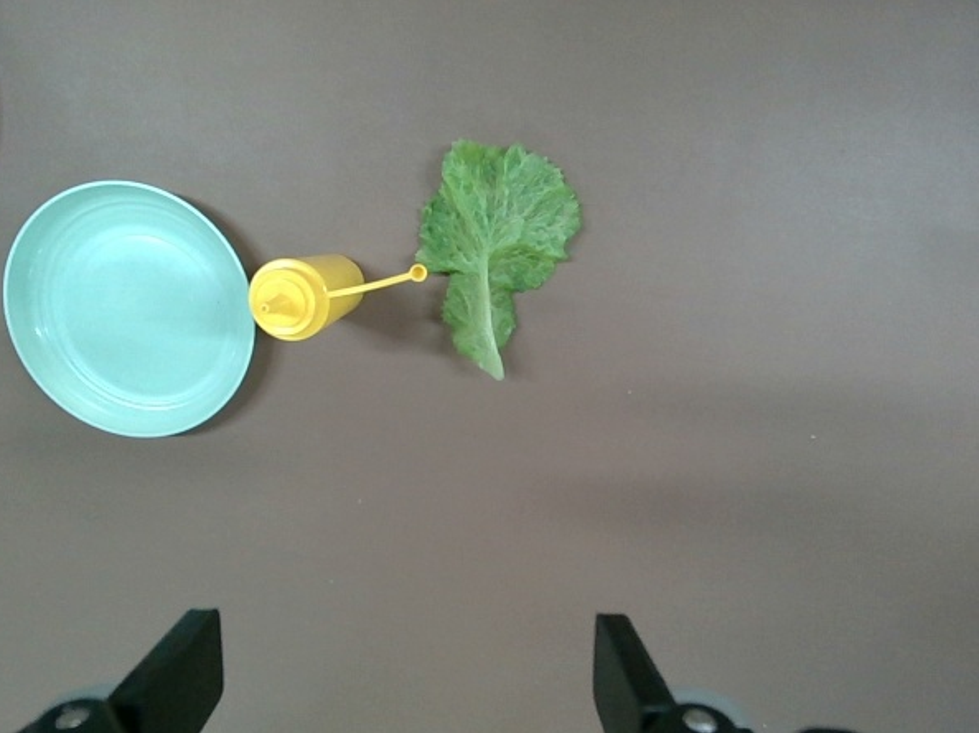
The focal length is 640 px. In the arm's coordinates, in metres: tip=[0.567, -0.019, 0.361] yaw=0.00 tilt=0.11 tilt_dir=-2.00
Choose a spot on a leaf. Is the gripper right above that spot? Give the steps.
Leaf: pixel (496, 242)
Spot straight below the gripper: (457, 374)
Error right in the image ≈ 0.030 m
Error up in the image ≈ 0.104 m
Image right, in the arm's axes = (cos(yaw), sin(yaw)) = (cos(0.00), sin(0.00)) = (1.000, 0.000)
Image up, in the arm's axes = (-sin(yaw), cos(yaw)) = (0.000, 1.000)
Move = error right * image right + error up * image up = 0.030 * (1.000, 0.000) + 0.104 * (0.000, 1.000) = (0.030, 0.104) m
Target = tip + move = (0.567, -0.019) + (0.030, 0.104) = (0.597, 0.085) m
Length of the move = sqrt(0.030^2 + 0.104^2) = 0.108 m
Lined up (within 0.02 m)? 0.108 >= 0.02, so no
